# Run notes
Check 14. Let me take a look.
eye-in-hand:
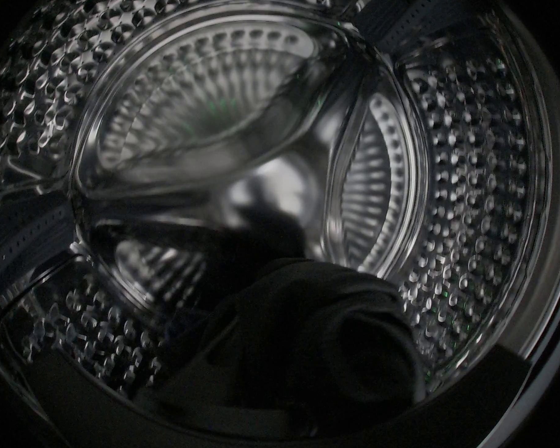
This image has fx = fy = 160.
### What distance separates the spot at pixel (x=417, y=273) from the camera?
20.4 centimetres

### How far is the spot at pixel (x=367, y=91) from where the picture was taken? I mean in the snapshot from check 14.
15.0 centimetres

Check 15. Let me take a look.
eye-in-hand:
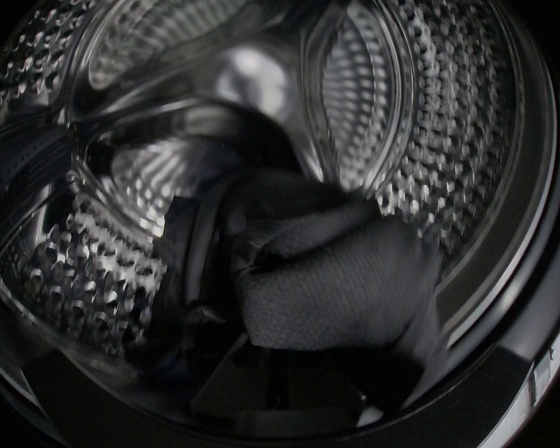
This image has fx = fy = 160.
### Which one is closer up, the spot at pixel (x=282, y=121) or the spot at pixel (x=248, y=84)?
the spot at pixel (x=248, y=84)

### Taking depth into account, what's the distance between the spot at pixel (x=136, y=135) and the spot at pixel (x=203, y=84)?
9.8 centimetres

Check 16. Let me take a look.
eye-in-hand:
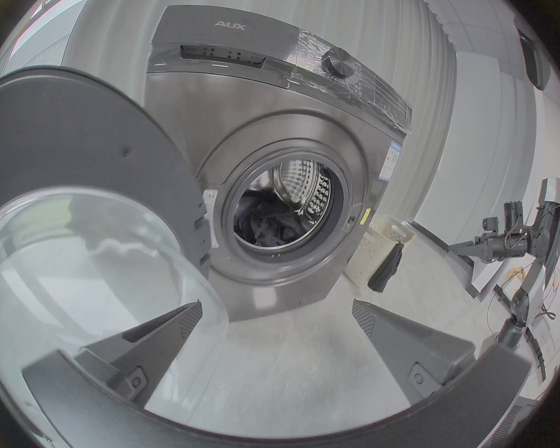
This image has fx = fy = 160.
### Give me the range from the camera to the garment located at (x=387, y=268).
67.5 centimetres

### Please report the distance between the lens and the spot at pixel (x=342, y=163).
33.2 centimetres

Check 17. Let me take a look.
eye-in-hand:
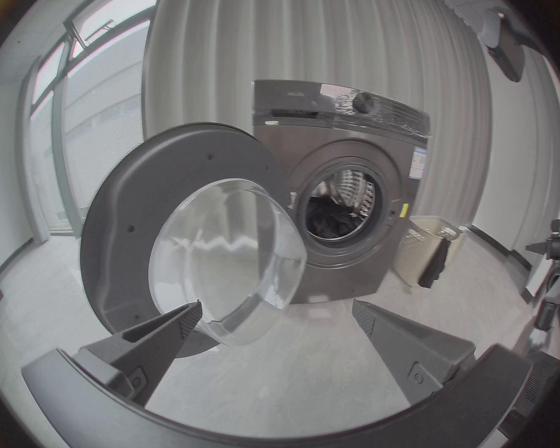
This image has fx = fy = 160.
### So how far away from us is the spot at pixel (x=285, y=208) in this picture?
40.9 centimetres

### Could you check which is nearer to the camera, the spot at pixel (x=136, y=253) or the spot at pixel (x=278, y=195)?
the spot at pixel (x=136, y=253)

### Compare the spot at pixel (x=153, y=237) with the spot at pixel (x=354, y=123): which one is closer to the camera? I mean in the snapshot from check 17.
the spot at pixel (x=153, y=237)

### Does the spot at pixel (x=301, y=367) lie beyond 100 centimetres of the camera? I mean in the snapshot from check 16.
no

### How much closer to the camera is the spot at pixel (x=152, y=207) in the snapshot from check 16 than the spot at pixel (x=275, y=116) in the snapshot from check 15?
2.3 centimetres

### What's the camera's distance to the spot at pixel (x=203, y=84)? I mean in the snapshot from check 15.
11.7 centimetres

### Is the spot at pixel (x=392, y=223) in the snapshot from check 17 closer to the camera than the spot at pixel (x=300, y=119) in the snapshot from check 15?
no

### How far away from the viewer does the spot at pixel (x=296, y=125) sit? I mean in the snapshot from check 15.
16.5 centimetres

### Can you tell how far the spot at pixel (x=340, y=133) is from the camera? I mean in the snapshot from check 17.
38.1 centimetres

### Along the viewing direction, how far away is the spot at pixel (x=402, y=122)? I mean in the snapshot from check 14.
18.5 centimetres

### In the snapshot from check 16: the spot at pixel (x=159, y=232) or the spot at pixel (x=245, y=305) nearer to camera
the spot at pixel (x=159, y=232)

